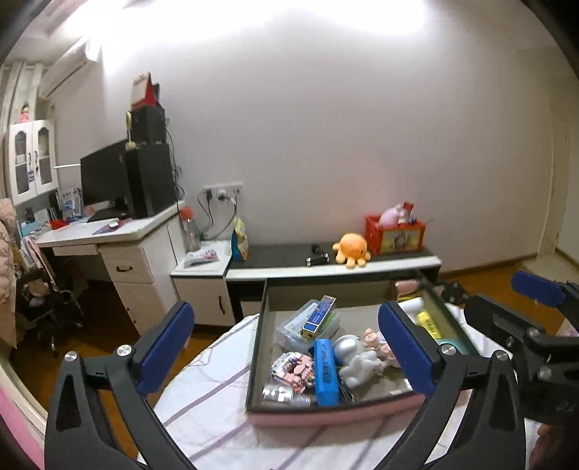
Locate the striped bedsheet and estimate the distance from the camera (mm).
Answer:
(217, 398), 213 mm

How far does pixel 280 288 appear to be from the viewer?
370 millimetres

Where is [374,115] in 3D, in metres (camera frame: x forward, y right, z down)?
(1.075, 0.521, -0.708)

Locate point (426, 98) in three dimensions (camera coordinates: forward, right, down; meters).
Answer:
(1.001, 0.907, -0.892)

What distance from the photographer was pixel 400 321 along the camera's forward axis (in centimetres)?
8.4

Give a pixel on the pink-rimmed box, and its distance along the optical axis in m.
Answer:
[326,414], 0.160 m

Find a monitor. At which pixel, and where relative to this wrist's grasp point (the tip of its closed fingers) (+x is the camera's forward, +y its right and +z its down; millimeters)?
[103,178], offset (906, -1150, -416)

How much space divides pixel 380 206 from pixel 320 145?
525mm

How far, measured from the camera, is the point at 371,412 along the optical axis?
163 millimetres

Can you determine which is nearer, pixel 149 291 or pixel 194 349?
pixel 149 291

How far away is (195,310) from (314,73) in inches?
58.32

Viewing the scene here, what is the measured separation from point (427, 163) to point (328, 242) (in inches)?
33.27

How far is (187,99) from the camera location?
1.036 metres

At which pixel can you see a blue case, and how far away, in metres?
(326, 372), 0.211 metres

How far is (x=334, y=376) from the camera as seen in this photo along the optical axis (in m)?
0.208

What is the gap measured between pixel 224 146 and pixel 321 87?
644 mm

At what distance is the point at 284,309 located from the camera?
370mm

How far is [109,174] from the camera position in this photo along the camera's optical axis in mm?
1028

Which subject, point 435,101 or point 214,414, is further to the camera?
point 435,101

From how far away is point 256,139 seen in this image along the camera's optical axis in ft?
3.746
